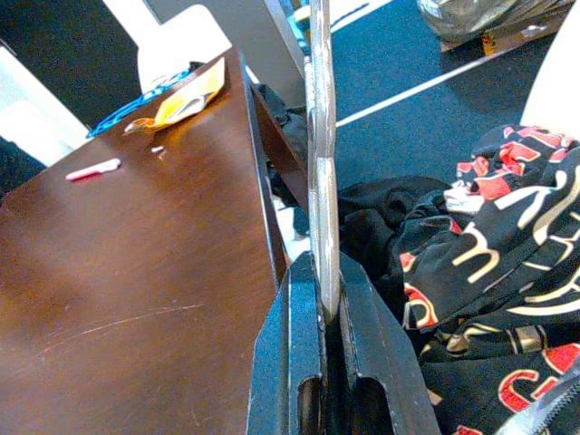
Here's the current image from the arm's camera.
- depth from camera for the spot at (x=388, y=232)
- 46.4 centimeters.
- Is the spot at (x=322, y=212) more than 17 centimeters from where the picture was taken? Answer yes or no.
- No.
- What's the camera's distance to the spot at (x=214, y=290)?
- 23.0 centimeters.
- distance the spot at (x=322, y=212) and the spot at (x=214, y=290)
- 17.0 centimeters.
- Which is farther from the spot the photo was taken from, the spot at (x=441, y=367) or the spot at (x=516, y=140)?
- The spot at (x=516, y=140).
